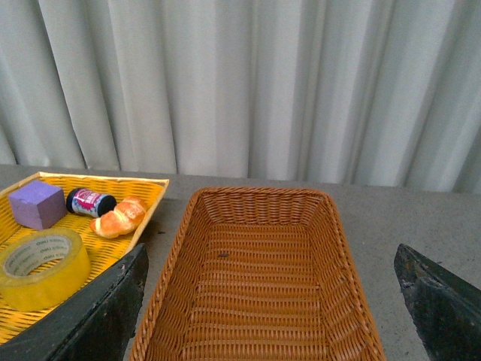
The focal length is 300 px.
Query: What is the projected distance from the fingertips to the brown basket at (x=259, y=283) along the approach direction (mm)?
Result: 218mm
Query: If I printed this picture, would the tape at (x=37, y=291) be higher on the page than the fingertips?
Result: No
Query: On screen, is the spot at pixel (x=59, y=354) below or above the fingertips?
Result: Below
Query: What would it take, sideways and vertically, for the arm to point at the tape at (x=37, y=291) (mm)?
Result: Left: 263mm; down: 233mm
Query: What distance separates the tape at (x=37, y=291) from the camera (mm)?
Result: 371mm
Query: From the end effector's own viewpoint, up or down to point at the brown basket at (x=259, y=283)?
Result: Down
